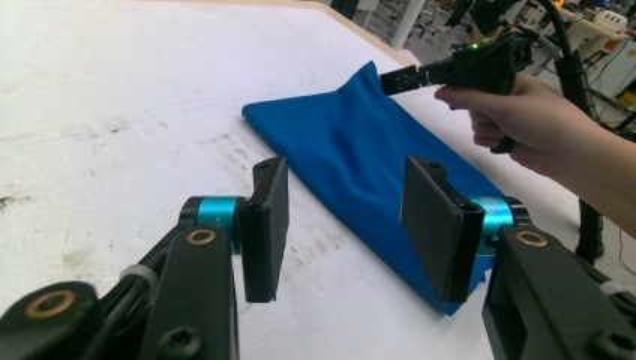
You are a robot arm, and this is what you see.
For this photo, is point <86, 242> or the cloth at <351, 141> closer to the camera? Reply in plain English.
Closer: point <86, 242>
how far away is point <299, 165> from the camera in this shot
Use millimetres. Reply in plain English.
Looks like 256 mm.
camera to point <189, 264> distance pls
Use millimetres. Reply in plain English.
The camera is 63 mm from point <189, 264>.
